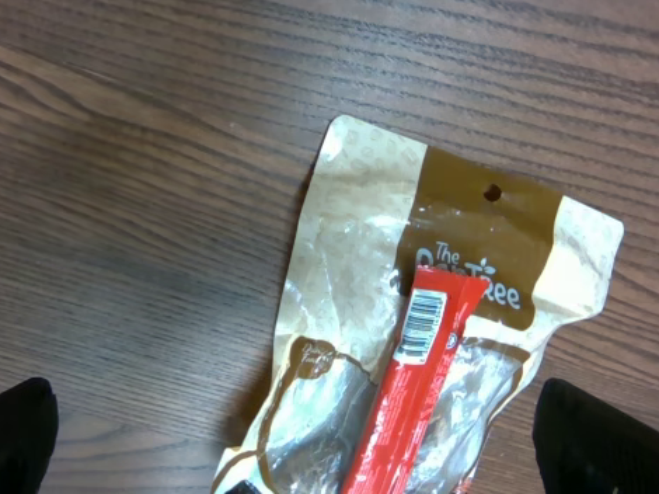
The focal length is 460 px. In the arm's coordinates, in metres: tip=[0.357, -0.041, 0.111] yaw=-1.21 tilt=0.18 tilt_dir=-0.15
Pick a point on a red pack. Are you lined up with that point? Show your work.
Red pack: pixel (447, 292)
Going straight down, the gripper lands at: (264, 238)
Error right in the picture ≈ 0.073 m
Error up in the picture ≈ -0.013 m
Picture right, in the arm's axes = (cos(yaw), sin(yaw)) = (cos(-1.21), sin(-1.21)) = (0.353, -0.936)
Picture up, in the arm's axes = (-sin(yaw), cos(yaw)) = (0.936, 0.353)
Move = error right × picture right + error up × picture up = 0.073 × (0.353, -0.936) + (-0.013) × (0.936, 0.353) = (0.014, -0.073) m
Goal = tip + move = (0.357, -0.041) + (0.014, -0.073) = (0.371, -0.114) m
Length of the move = √(0.014² + (-0.073)²) = 0.074 m
Lined up (within 0.02 m)? 0.074 ≥ 0.02, so no
